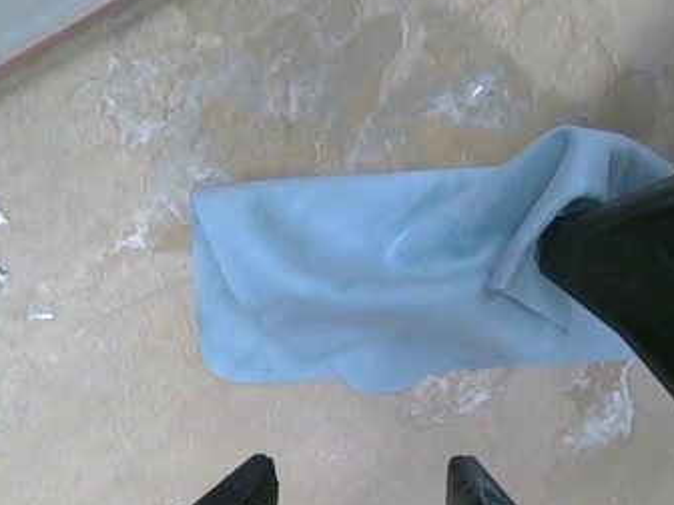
Prompt: Report fingertip-to-light-blue cloth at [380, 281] range.
A: 14.3 centimeters
B: 3.0 centimeters
C: 6.6 centimeters
D: 31.3 centimeters
Response: C

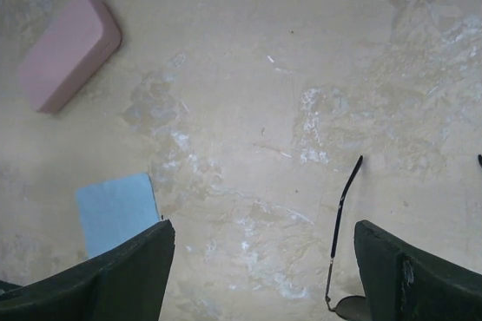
Prompt: Report fingertip-to-pink case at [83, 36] range.
A: 159.5 centimeters
B: 78.6 centimeters
C: 38.7 centimeters
D: 19.1 centimeters
Response: C

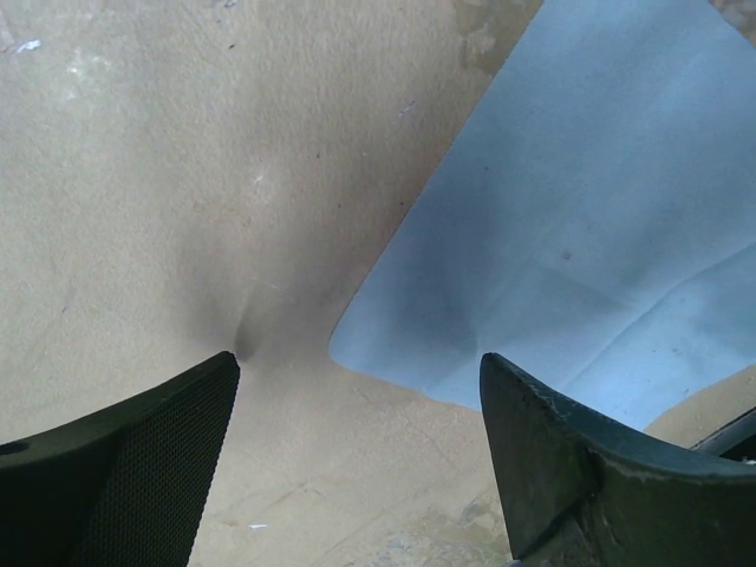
Prompt: Report fingertip-to-light-blue cloth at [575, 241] range.
A: 7.7 centimeters
B: 14.5 centimeters
C: 4.1 centimeters
Response: A

